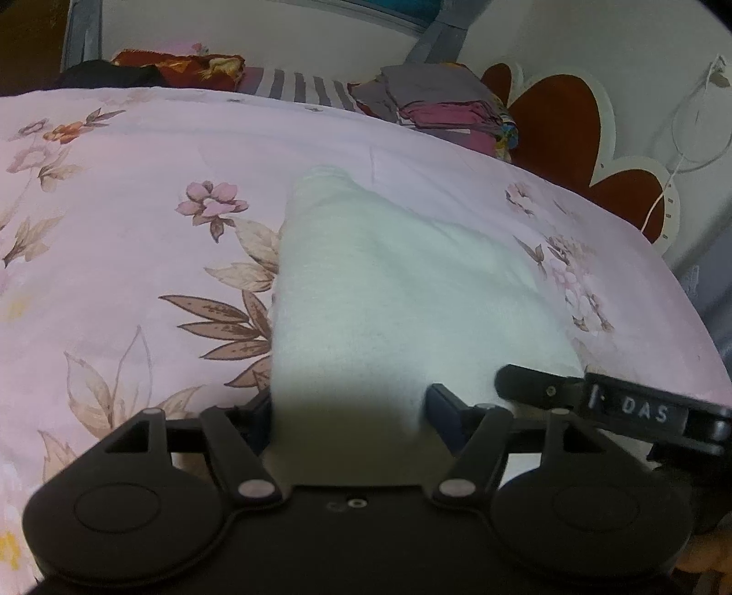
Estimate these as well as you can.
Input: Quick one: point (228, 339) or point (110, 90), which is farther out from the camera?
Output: point (110, 90)
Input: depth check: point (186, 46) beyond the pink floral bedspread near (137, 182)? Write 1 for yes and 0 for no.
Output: 1
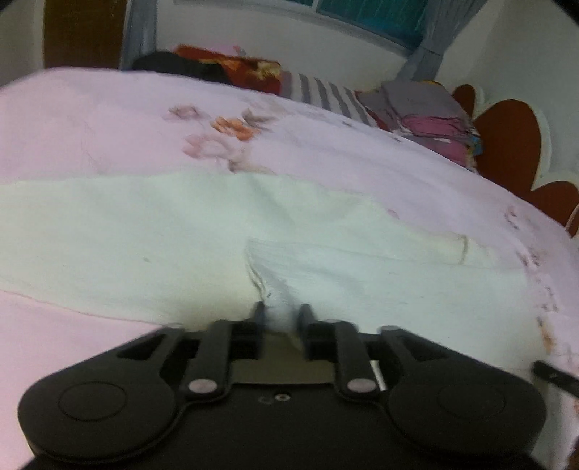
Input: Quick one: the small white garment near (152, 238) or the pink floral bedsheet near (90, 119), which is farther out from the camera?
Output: pink floral bedsheet
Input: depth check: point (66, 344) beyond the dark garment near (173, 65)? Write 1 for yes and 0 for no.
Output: 0
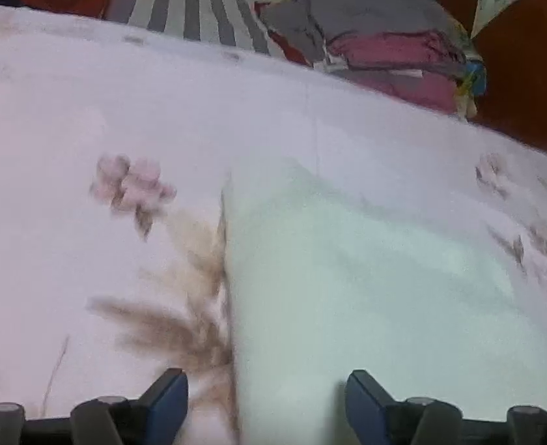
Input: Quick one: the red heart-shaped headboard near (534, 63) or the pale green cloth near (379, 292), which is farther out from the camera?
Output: red heart-shaped headboard
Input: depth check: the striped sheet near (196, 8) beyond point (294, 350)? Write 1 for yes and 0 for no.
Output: 1
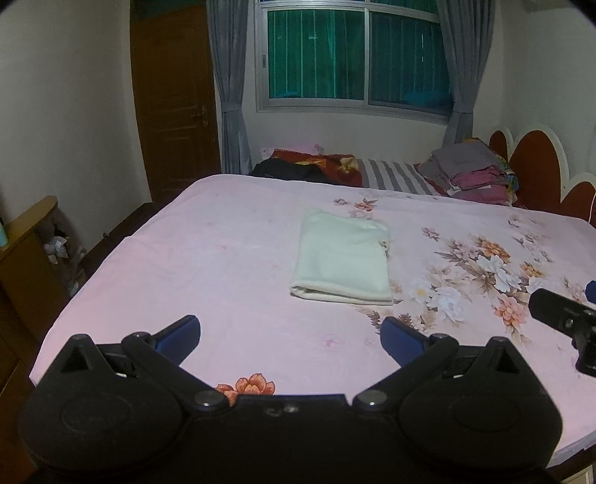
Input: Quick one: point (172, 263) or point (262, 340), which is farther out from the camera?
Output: point (172, 263)
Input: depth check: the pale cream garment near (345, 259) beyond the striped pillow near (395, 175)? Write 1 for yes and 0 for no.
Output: 0
